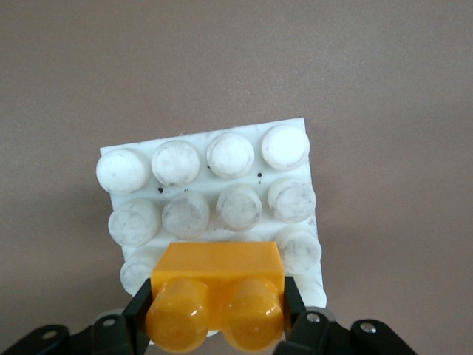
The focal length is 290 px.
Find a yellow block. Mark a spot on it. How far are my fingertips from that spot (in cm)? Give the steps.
Where the fingertips would meet: at (220, 289), depth ≈ 16.4 cm
Yellow block: at (211, 286), depth ≈ 13.2 cm
Ahead = object depth - fingertip depth = 13.2 - 16.4 = -3.2 cm
Right of the fingertips ≈ -0.3 cm
Down from the fingertips ≈ -1.3 cm
Distance = sqrt(ahead^2 + right^2 + down^2) = sqrt((-3.2)^2 + (-0.3)^2 + (-1.3)^2) = 3.5 cm
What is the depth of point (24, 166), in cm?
18.2
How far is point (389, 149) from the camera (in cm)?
18.4
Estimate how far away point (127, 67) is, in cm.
17.5
